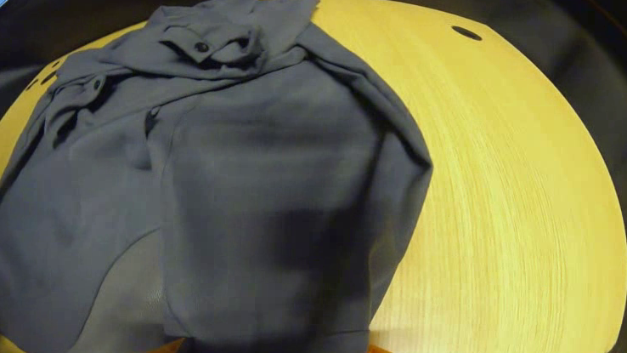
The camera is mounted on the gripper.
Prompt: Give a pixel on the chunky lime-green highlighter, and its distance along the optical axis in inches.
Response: The camera can't see the chunky lime-green highlighter from here.

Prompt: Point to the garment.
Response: (238,196)

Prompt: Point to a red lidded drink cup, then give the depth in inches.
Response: No red lidded drink cup in view, so I can't say.

